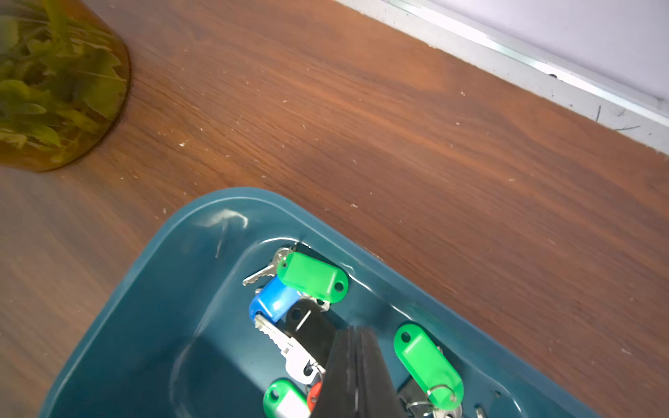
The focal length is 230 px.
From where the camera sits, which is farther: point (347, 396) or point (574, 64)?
point (574, 64)

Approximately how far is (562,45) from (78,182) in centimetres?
40.0

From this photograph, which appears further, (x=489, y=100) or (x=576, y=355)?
(x=489, y=100)

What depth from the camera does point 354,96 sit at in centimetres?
19.9

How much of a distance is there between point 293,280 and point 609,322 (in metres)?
0.207

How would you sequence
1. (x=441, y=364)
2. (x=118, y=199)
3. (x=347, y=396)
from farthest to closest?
(x=118, y=199)
(x=441, y=364)
(x=347, y=396)

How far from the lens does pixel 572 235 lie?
0.540 ft

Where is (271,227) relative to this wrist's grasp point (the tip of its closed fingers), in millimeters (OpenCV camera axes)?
(-51, -39, 70)

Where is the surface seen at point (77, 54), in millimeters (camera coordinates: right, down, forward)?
(-198, -107, 175)

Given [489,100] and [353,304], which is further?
[489,100]

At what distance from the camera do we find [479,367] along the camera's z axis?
0.147m

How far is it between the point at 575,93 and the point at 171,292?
317mm

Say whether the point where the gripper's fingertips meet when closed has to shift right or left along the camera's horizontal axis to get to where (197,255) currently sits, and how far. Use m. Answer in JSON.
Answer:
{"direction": "left", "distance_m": 0.085}

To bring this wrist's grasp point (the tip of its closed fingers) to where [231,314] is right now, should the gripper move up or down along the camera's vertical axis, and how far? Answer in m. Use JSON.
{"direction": "down", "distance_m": 0.019}

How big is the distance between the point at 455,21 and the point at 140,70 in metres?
0.286

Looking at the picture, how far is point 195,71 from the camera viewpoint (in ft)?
0.704

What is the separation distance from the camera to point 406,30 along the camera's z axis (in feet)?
0.690

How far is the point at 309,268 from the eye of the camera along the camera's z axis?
16.1 centimetres

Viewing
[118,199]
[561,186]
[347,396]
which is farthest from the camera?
[118,199]

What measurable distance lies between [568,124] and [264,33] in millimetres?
266

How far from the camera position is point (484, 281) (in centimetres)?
16.2

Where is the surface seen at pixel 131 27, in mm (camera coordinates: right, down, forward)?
(-206, -164, 228)

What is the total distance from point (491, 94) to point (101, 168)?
0.333 metres

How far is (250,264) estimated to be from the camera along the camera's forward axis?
0.172m

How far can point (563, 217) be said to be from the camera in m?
0.168

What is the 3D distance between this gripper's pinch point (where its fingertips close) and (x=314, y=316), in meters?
0.069

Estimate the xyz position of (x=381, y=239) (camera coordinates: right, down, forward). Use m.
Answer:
(0.028, 0.021, 0.172)
